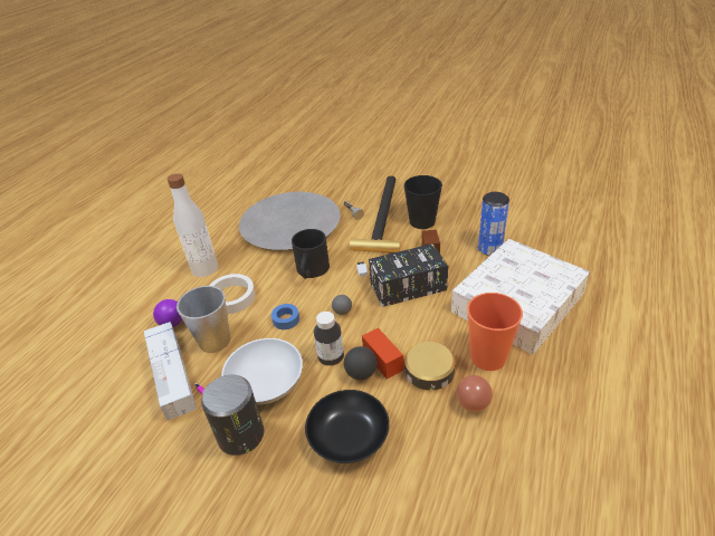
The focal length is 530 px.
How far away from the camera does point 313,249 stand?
1.074 m

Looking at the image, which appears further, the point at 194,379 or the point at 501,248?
the point at 501,248

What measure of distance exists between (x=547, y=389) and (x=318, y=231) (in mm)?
546

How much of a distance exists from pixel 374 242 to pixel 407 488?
553 millimetres

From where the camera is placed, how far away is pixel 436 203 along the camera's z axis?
1.188 metres

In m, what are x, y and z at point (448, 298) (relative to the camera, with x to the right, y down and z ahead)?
(0.181, 0.061, 1.044)

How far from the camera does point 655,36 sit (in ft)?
7.047

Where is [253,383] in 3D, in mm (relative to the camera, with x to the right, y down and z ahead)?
(-180, 200, 908)

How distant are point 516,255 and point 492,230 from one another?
8.0 centimetres

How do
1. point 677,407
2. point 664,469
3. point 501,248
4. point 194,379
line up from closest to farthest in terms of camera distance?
point 664,469
point 677,407
point 194,379
point 501,248

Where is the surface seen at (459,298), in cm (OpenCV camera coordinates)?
(19.0, 5.7, 97.6)

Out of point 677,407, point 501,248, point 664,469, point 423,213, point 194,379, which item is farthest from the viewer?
point 423,213

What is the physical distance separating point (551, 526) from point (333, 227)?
0.758 meters

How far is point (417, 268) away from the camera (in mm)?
1018

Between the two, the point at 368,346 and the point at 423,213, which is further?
the point at 423,213

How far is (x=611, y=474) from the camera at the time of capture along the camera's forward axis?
74.7 centimetres

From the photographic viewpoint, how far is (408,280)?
101.3 cm

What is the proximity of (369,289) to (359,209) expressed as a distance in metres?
0.259

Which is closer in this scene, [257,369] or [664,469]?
[664,469]

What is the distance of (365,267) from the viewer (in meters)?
1.116

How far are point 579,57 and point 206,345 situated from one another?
1817 mm

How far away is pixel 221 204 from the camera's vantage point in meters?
1.371

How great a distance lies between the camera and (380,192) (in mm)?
1365
